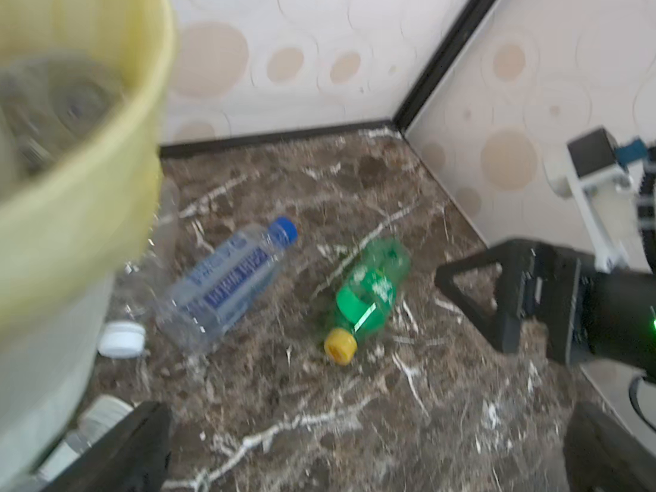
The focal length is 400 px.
(1) A tray lid slides in from the camera's right side. Which is hidden last: the green bottle at (x=366, y=298) or the white cap at (x=124, y=335)?
Solution: the white cap
(2) Wedging a spacer between the white cap at (x=124, y=335) and the green bottle at (x=366, y=298), should it be placed just left or right of the green bottle at (x=366, y=298) in the image?
Solution: left
